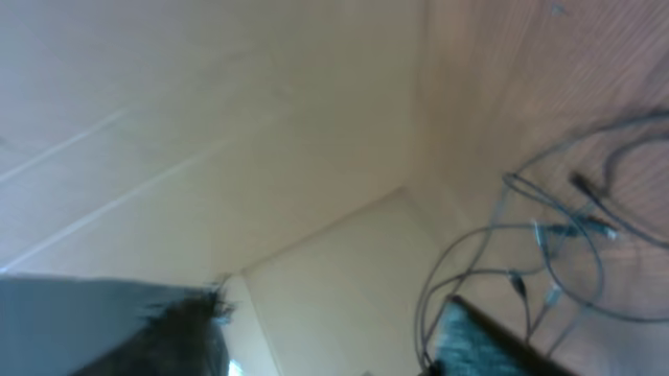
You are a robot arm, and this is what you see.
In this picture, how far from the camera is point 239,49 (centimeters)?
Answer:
39.1cm
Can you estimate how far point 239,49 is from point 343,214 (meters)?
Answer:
0.776m
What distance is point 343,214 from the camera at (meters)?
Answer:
1.111m
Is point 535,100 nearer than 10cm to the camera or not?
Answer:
No
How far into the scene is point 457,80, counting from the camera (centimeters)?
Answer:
46.2cm
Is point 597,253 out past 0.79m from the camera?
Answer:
No
